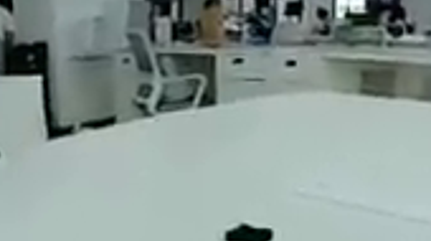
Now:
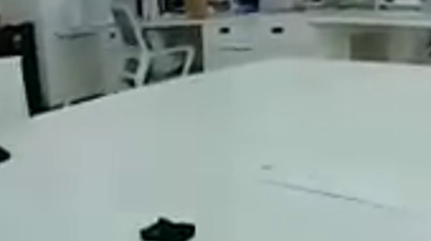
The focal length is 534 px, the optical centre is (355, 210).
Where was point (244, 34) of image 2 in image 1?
[258, 65]
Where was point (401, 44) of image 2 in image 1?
[409, 80]
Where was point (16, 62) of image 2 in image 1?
[37, 81]
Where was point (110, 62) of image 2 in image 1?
[123, 86]
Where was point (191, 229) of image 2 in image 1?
[269, 233]
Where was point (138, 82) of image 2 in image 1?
[150, 107]
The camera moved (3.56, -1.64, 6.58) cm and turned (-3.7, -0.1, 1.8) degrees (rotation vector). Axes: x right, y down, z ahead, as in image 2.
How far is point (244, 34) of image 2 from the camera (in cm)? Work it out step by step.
In image 1: (258, 65)
Lens distortion: too large to triangulate
Depth by eye ≈ 274.0 cm
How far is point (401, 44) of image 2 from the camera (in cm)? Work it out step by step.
In image 1: (409, 80)
Lens distortion: too large to triangulate
Depth by eye ≈ 317.7 cm
